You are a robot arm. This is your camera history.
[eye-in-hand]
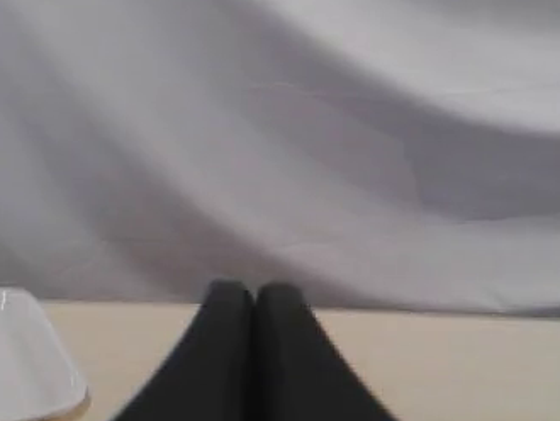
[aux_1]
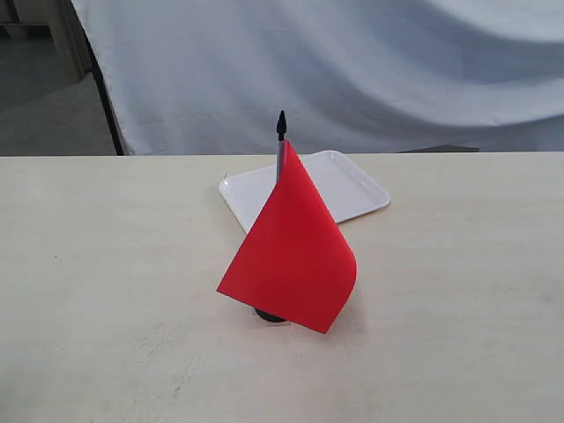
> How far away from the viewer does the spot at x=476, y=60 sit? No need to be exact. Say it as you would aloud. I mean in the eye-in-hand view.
One hundred twenty-seven centimetres
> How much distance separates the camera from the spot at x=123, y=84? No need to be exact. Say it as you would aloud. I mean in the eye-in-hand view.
One hundred twenty-three centimetres
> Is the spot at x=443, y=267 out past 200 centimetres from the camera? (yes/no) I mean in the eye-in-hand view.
No
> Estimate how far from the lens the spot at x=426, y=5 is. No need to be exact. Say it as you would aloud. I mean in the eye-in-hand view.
One hundred twenty-five centimetres
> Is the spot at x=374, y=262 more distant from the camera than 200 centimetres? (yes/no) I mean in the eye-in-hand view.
No
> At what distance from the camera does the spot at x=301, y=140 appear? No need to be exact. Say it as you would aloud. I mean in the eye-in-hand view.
One hundred twenty-seven centimetres
